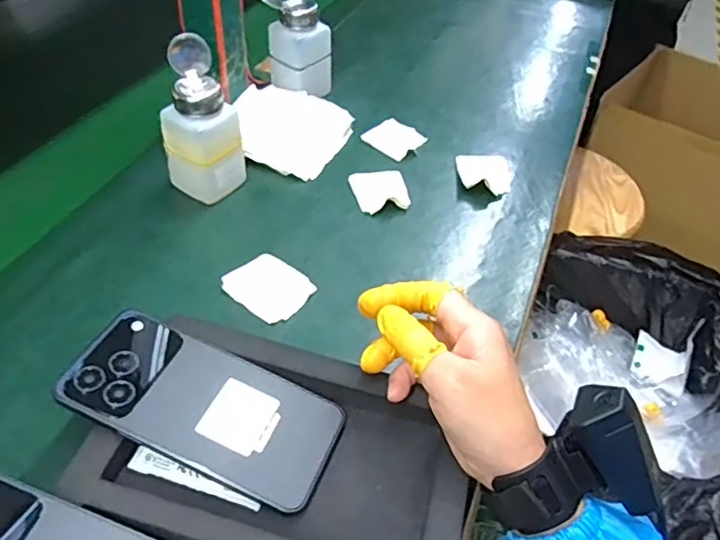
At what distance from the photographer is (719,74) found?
1260 millimetres

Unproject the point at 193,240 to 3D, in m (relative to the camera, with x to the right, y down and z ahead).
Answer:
(-0.141, -0.025, 0.509)

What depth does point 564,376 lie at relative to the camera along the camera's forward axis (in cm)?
64.8

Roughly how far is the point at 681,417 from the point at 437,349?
516 mm

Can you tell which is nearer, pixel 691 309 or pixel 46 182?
pixel 46 182

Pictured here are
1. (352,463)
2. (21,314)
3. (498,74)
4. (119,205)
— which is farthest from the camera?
(498,74)

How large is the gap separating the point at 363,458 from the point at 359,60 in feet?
1.713

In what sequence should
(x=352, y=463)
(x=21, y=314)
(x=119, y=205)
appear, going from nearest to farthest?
(x=352, y=463) → (x=21, y=314) → (x=119, y=205)

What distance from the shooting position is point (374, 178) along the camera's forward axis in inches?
22.59

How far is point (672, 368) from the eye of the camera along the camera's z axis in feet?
2.414

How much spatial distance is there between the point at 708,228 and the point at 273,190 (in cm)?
107.0

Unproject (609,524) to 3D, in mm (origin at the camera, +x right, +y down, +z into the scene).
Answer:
(135, 139, 321)

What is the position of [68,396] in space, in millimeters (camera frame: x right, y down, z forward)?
(-170, 74, 352)

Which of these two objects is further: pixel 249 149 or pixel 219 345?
pixel 249 149

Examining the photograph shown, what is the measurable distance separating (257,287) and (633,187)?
33.62 inches

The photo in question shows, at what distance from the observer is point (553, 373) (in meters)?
0.647

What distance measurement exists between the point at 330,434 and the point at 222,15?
39.9 cm

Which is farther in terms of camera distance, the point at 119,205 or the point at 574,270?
the point at 574,270

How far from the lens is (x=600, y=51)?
79.6cm

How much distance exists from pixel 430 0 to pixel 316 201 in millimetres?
480

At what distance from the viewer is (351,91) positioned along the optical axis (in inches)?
27.01

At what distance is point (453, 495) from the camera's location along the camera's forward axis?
0.339 metres

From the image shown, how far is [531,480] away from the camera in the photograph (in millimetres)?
311
